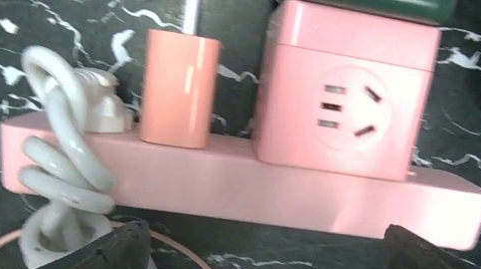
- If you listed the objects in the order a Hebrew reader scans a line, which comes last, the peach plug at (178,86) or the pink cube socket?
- the peach plug
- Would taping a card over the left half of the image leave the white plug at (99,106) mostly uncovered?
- no
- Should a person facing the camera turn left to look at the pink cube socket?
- yes
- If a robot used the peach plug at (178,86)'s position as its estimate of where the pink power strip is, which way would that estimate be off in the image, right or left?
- left
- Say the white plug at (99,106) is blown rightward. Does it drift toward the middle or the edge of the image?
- the middle
